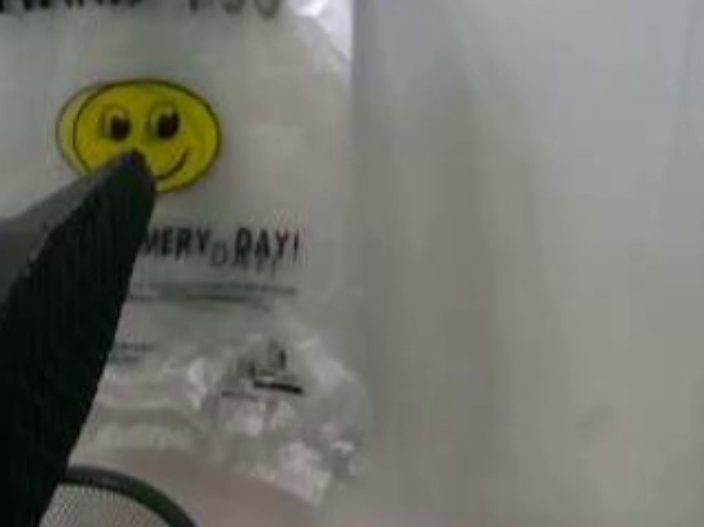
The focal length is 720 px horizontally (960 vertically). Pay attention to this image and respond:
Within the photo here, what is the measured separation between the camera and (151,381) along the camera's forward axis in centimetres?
51.7

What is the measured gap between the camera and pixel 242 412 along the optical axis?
0.501 meters

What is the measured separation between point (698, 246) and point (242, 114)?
359 mm

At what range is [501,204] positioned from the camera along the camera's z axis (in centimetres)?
55.0

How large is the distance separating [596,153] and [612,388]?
0.157 meters

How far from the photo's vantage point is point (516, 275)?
570 millimetres

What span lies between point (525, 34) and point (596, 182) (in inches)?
4.11

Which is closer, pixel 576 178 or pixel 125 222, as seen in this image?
pixel 125 222

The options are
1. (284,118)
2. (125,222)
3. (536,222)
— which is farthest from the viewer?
(536,222)

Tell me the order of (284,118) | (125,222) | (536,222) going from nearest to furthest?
(125,222) < (284,118) < (536,222)

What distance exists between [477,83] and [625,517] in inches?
12.83

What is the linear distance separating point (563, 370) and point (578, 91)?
0.177 metres

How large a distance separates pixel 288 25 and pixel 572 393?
1.109 feet

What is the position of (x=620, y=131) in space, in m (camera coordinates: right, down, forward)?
(0.201, -0.074, 0.527)

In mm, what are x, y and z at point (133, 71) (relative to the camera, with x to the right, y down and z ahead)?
(-145, -96, 476)

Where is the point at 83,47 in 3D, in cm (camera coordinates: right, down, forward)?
(-18.0, -10.9, 48.1)

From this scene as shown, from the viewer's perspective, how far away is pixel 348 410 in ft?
1.504

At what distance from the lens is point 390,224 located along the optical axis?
0.559 m

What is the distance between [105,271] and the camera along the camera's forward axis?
0.342ft

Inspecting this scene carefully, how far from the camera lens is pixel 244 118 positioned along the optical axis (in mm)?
461

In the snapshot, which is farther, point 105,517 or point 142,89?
point 105,517

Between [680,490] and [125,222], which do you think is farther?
[680,490]

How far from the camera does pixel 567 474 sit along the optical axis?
629 mm
